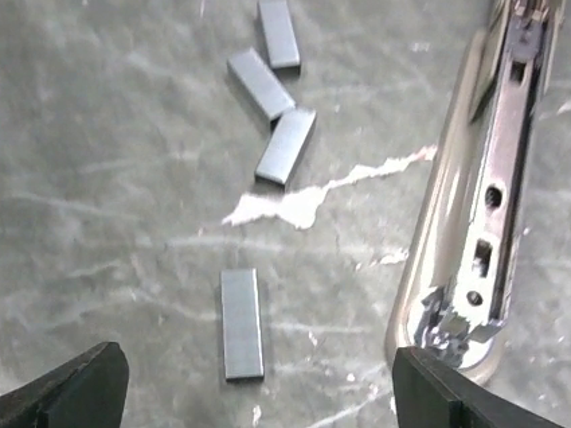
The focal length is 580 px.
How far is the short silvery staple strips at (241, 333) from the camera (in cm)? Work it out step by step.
Real size ≈ 3.7 cm
Edge pixels: (239, 270), (244, 380)
Size in pixels = √((244 − 239)² + (380 − 270)²) = 110 px
Distance from the camera = focal length × real size ÷ size in pixels = 580 × 3.7 ÷ 110 = 19.5 cm
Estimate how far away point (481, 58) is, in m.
0.232
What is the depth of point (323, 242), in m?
0.209
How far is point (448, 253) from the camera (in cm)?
19.9
